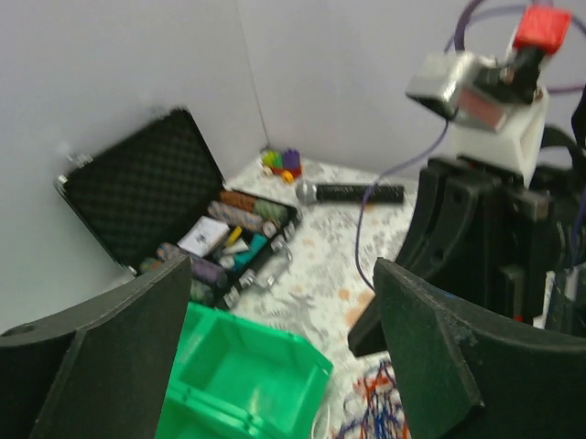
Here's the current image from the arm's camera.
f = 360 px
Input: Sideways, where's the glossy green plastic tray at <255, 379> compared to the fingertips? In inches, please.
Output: left by 1.7 in
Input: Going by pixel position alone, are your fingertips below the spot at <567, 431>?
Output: no
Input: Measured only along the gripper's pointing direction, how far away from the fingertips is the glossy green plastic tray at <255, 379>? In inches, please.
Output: ~3.0 in
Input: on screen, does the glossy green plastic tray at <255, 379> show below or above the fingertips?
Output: below
